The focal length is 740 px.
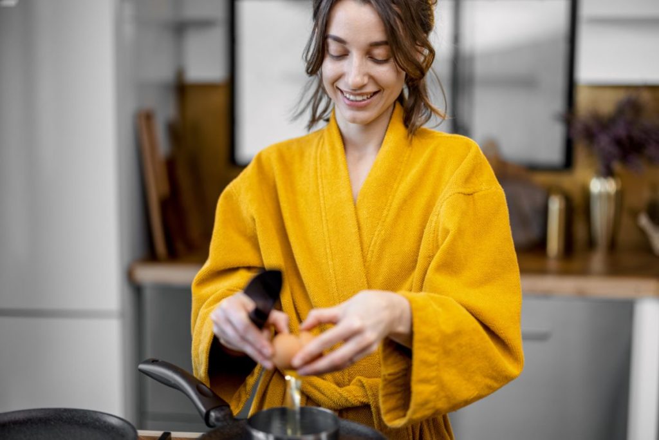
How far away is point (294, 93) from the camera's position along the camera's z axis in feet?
9.02

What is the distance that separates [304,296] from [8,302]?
1376mm

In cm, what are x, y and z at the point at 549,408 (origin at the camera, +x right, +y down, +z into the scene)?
(67, 57, 224)

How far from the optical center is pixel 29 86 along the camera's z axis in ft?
7.26

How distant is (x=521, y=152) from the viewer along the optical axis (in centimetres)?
268

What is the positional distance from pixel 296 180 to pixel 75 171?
3.75ft

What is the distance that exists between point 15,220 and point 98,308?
373 millimetres

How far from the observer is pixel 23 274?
7.43ft

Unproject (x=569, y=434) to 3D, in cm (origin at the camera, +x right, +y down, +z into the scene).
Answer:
(73, 65, 224)

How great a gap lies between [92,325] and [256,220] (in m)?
1.18

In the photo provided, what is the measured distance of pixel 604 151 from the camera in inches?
96.8

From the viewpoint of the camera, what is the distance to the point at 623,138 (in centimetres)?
245

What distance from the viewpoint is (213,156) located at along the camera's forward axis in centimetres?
284

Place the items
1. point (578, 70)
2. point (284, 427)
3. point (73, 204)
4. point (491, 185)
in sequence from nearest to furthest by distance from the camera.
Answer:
point (284, 427), point (491, 185), point (73, 204), point (578, 70)

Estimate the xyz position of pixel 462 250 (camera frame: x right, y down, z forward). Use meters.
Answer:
(0.21, 0.05, 1.14)

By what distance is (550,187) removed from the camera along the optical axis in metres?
2.59

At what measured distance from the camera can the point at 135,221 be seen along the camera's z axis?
2.34 metres

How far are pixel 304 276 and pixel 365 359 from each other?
17cm

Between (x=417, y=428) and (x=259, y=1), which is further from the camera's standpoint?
(x=259, y=1)

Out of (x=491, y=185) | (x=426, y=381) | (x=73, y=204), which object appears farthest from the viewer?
(x=73, y=204)

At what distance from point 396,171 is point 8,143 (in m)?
1.47

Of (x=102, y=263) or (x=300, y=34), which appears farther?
(x=300, y=34)

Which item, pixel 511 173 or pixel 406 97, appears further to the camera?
pixel 511 173
